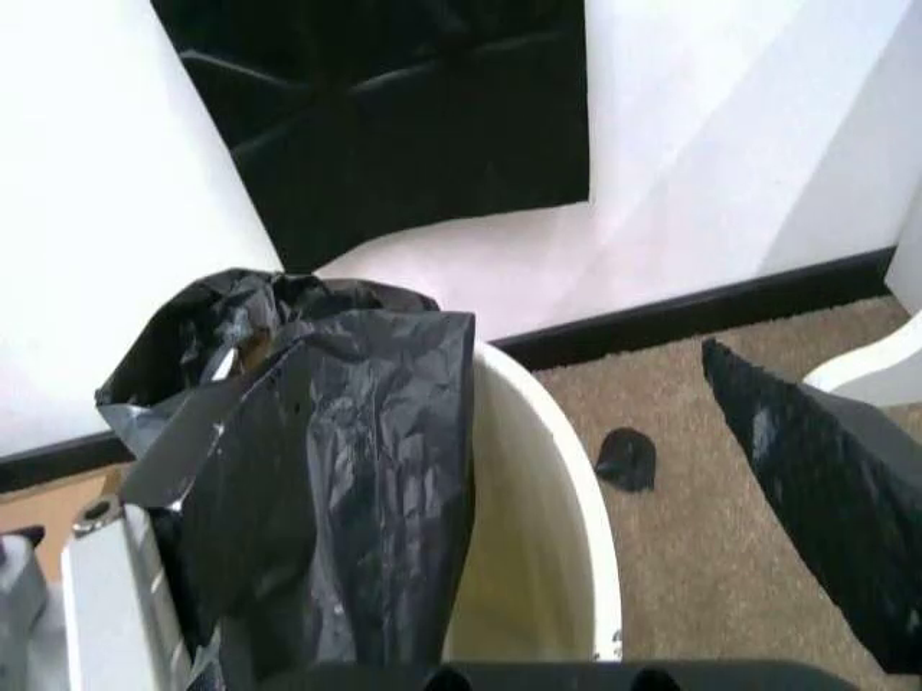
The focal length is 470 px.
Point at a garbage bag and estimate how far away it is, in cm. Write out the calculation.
Position in the image: (372, 118)
Edge pixels: (222, 135), (588, 135)
Apparent span = 588 - 222 = 366 px
True span ~ 30.9 cm
Depth = focal length * true span / apparent span = 470 * 30.9 / 366 = 39.7 cm
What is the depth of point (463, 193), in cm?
42.7
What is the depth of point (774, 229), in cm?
48.9
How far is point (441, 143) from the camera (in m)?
0.400
